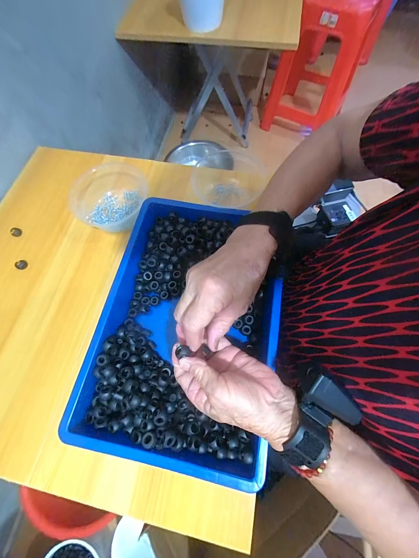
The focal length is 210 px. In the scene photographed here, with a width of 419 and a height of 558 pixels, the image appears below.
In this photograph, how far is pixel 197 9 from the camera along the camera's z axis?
68.7cm

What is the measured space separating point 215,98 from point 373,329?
4.872 feet

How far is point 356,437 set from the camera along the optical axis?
228mm

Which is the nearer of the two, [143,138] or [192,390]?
[192,390]

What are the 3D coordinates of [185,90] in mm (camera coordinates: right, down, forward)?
(-129, -1017, 1158)

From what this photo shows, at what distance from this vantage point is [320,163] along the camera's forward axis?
11.13 inches

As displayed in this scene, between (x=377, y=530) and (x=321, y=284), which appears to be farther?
(x=321, y=284)

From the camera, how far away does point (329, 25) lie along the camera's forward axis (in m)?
0.819

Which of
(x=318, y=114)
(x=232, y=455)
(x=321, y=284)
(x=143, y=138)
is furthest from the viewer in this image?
(x=318, y=114)

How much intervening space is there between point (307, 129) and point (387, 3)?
830 mm

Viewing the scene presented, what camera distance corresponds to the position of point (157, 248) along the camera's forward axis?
14.53 inches

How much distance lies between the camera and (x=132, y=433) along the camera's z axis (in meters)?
0.265

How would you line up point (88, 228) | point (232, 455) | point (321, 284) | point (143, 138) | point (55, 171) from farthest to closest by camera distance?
point (143, 138), point (55, 171), point (88, 228), point (321, 284), point (232, 455)

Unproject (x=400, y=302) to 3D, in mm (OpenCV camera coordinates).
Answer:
(181, 23, 204)

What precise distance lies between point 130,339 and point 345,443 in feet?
0.940

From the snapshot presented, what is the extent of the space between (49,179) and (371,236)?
0.616 metres

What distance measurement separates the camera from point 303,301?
336 millimetres

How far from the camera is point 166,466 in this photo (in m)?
0.241

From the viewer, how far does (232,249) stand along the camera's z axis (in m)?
0.246

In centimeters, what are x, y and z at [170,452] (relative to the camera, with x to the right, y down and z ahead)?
(-4.5, 20.3, 25.2)

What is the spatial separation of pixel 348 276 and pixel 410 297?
6.4 centimetres

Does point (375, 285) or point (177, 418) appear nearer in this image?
point (375, 285)

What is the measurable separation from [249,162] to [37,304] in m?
1.175
